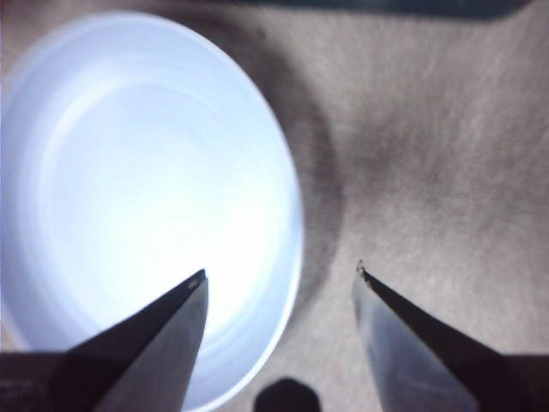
The depth at the point at <521, 31> is 15.2 centimeters.
The depth at the point at <365, 30> is 17.1 centimeters.
The depth at the point at <479, 291> is 16.2 centimeters.
The depth at the point at <439, 99> is 16.3 centimeters.
The depth at the point at <295, 363> is 19.2 centimeters.
The depth at the point at <392, 230> is 17.2 centimeters.
Measured from the camera, the point at <455, 280> is 16.5 centimeters away.
